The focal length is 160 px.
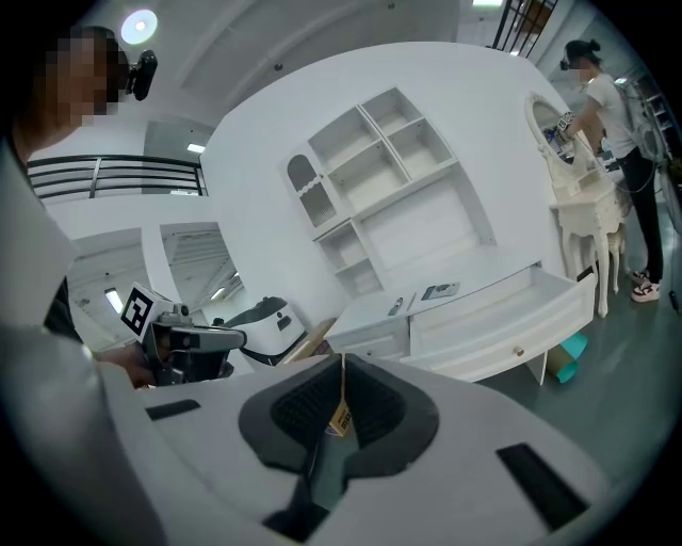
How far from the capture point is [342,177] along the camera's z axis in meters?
1.03

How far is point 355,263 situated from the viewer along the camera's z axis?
99.9cm

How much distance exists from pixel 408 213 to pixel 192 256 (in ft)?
11.55

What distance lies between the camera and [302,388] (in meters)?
0.07

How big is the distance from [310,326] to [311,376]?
1615 millimetres

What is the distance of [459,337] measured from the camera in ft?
1.52

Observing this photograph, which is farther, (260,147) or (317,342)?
(260,147)

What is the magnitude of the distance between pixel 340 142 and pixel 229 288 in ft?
17.16

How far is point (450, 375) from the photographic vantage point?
0.34 meters

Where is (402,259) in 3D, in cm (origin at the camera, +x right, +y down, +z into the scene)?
(43.1, -10.6, 111.0)

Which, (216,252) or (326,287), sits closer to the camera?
(326,287)

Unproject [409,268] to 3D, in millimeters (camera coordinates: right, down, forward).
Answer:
(481, -45, 1095)

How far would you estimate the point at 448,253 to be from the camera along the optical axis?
0.97 m

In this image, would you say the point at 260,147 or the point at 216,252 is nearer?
the point at 260,147

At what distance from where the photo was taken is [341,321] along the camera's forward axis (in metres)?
0.86

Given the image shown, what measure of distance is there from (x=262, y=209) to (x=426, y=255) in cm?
156.4

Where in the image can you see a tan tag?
(338,417)

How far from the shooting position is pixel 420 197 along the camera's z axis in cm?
96.6
